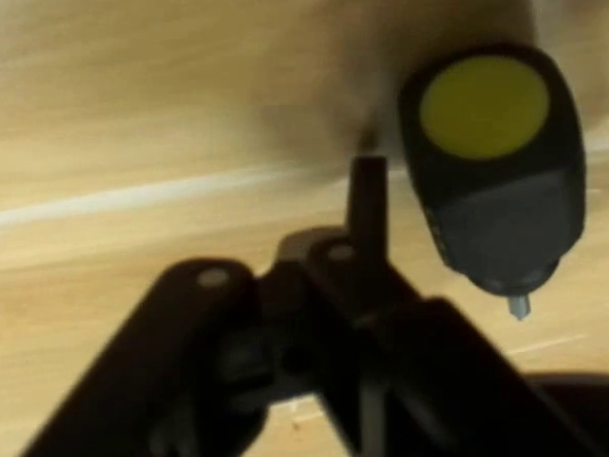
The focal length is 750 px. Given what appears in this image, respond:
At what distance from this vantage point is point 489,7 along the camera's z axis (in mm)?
131

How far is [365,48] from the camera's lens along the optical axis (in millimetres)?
137

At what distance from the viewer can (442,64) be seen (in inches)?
5.43

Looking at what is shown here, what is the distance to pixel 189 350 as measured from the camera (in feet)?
0.34

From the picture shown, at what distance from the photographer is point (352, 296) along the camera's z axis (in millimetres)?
111

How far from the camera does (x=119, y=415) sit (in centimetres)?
9.2

